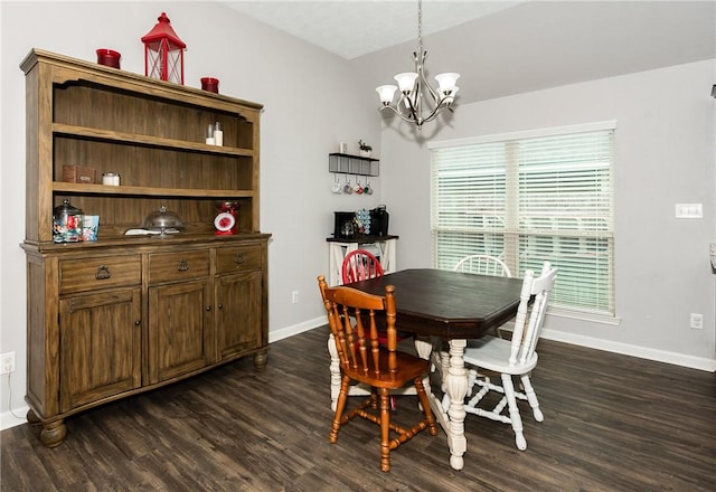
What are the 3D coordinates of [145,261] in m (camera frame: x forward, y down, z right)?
(2.50, 0.09, -1.26)

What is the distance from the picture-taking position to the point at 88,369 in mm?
2279

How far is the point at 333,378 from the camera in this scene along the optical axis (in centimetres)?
245

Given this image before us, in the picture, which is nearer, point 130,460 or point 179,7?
point 130,460

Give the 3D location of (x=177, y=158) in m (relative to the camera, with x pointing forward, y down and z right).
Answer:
(3.14, -0.65, -1.35)

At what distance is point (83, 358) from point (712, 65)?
459 cm

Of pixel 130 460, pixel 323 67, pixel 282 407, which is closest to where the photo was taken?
pixel 130 460

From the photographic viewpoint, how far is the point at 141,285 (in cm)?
247

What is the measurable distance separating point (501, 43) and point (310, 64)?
1.75 m

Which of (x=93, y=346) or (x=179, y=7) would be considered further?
(x=179, y=7)

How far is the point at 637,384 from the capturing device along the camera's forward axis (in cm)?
290

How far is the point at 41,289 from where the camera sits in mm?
2158

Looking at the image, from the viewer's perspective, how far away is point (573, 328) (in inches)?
150

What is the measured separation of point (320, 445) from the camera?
2.17 m

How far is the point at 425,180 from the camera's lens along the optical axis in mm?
4730

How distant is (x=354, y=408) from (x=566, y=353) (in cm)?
202

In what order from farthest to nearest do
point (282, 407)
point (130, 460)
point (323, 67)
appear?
point (323, 67), point (282, 407), point (130, 460)

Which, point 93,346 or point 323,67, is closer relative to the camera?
point 93,346

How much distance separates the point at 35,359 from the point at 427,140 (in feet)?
12.8

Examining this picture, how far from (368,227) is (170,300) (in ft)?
8.08

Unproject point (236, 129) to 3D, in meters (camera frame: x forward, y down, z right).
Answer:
(3.40, -0.94, -0.98)

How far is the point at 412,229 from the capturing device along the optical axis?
193 inches

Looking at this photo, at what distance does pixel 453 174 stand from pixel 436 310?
284cm
